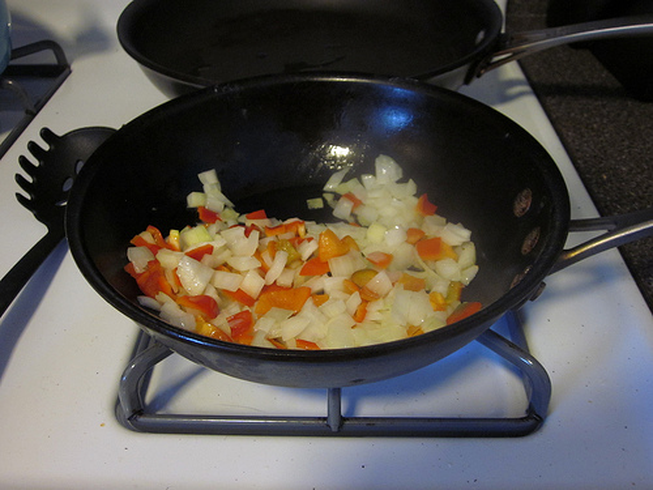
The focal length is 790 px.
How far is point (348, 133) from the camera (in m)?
0.50
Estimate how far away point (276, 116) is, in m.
0.48
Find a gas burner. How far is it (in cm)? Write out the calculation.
Location: (336, 418)
Edge pixels: (116, 410), (547, 399)
Apparent size = √((547 - 116)² + (410 - 399)²) = 431 px
True size ≈ 21.3 cm
Distance = focal length · true size / apparent size = 790 · 21.3 / 431 = 39.0 cm
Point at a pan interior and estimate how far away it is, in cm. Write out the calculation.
Location: (308, 150)
Edge pixels: (85, 166), (559, 178)
Apparent size = √((559 - 85)² + (178 - 166)²) = 474 px
True size ≈ 28.0 cm
Distance = focal length · true size / apparent size = 790 · 28.0 / 474 = 46.7 cm
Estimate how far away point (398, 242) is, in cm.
46.3
